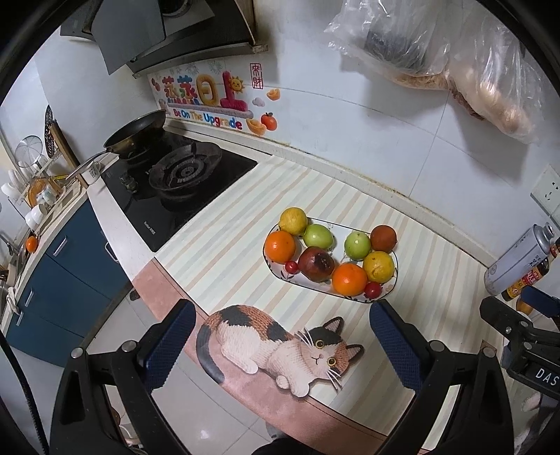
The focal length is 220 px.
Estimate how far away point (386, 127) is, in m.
0.380
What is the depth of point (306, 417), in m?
0.265
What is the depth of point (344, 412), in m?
0.264
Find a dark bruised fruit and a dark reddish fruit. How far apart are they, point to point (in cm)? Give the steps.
Dark bruised fruit: pixel (315, 263), depth ≈ 36.0 cm
Dark reddish fruit: pixel (372, 291), depth ≈ 35.0 cm
Offset in the image plane ≈ 11.6 cm
Depth offset = 36.0 - 35.0 = 1.0 cm
Distance = sqrt(offset in the image plane^2 + depth offset^2) = sqrt(11.6^2 + 1.0^2) = 11.6 cm
